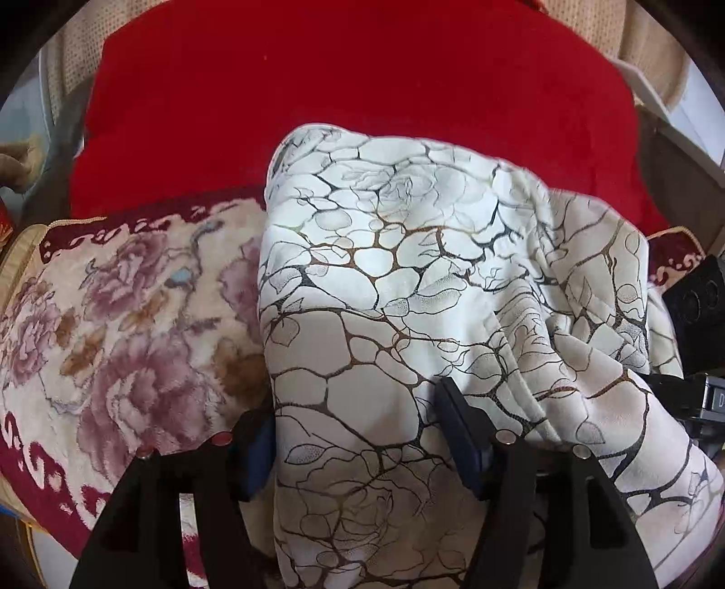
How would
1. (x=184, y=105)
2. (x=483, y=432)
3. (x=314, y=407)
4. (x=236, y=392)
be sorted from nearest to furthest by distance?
(x=483, y=432)
(x=314, y=407)
(x=236, y=392)
(x=184, y=105)

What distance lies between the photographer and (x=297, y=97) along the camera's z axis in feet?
1.028

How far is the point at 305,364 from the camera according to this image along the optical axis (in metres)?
0.106

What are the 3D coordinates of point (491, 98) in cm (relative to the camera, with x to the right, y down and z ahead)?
(21.3, -34.6, 31.7)

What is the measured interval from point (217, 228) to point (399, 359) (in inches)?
9.98

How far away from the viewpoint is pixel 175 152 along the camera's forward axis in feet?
1.043

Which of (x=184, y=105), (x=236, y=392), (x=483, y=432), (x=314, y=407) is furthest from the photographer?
(x=184, y=105)

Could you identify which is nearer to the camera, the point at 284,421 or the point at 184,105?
the point at 284,421

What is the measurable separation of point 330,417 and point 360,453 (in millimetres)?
18

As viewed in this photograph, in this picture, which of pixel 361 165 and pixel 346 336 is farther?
pixel 361 165

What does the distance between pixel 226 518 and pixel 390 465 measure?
0.215 feet

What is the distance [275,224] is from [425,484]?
0.145 m

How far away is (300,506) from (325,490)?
1.2 centimetres

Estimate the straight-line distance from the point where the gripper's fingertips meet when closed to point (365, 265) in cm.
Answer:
5.8

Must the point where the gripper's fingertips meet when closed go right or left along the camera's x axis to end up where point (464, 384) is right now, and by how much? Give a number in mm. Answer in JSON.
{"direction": "right", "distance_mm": 47}

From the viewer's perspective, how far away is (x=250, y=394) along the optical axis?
0.539 feet

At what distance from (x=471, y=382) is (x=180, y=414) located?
172 mm

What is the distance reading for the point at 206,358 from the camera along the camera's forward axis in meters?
0.172

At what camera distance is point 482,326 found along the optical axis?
0.132 metres

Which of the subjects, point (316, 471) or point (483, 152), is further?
point (483, 152)

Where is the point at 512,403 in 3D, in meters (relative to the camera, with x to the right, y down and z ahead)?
(0.067, 0.041, 0.105)

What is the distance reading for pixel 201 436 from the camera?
0.454 feet

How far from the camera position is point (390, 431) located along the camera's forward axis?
0.099m

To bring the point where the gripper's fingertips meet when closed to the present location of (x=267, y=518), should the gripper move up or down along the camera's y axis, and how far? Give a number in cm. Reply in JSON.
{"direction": "down", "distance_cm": 7.9}

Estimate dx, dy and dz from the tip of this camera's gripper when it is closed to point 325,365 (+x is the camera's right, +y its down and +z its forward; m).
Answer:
(-0.014, -0.013, -0.024)

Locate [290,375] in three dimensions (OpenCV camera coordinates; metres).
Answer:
(-0.027, 0.025, 0.103)

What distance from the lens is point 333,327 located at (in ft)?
0.375
